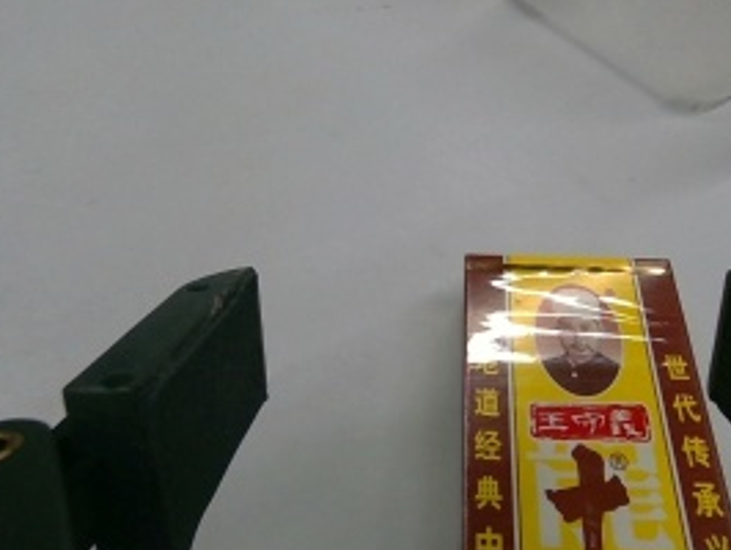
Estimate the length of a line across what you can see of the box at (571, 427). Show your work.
Actual size ≈ 5.7 cm
Opposite edges: (465, 427), (710, 427)
Apparent size = 710 - 465 = 245 px
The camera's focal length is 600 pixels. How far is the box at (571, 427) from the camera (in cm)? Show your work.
Distance from the camera = focal length · actual size / apparent size = 600 · 5.7 / 245 = 14.0 cm
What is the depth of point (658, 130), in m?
0.242
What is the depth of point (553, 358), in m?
0.150
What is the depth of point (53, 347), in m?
0.183
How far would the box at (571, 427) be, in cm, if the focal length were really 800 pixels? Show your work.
Distance from the camera = focal length · actual size / apparent size = 800 · 5.7 / 245 = 18.6 cm
